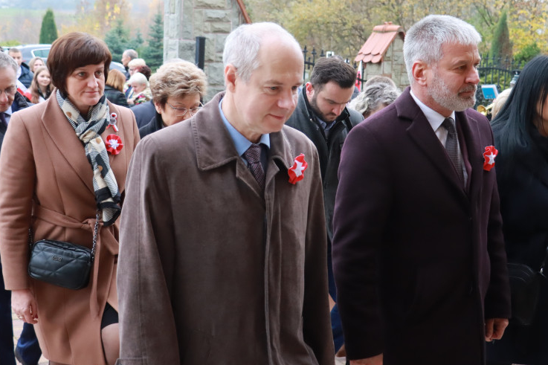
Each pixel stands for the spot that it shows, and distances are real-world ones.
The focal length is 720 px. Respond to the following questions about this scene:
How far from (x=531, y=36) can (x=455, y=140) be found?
3107cm

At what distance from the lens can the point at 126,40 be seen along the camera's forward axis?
34414mm

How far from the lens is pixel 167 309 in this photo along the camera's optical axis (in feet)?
7.33

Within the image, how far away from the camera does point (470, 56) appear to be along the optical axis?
109 inches

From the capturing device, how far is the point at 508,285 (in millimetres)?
3047

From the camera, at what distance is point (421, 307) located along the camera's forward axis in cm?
275

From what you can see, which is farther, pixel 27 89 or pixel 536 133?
pixel 27 89

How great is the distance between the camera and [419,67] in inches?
112

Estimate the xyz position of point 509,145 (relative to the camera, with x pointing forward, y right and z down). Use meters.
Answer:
(3.29, 1.09, -0.17)

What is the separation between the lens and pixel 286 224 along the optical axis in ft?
7.75

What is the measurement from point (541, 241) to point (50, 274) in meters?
2.23

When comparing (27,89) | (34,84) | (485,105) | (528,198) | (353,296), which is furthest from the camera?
(485,105)

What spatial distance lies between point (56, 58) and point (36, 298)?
3.69 feet

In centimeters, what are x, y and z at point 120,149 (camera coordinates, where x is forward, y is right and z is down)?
(351, -75, -16)

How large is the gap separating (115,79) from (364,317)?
530 cm

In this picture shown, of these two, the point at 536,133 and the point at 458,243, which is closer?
the point at 458,243

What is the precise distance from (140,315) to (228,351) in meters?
0.31

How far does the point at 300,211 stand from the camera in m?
2.45

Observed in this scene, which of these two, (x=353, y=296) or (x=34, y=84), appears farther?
(x=34, y=84)

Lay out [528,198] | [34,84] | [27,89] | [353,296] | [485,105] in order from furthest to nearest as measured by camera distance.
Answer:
[485,105] > [27,89] > [34,84] > [528,198] > [353,296]

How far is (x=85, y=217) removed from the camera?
3.35 meters

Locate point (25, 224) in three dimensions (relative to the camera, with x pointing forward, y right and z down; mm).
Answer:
(3302, -1140, 195)

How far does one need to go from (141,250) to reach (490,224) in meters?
1.60
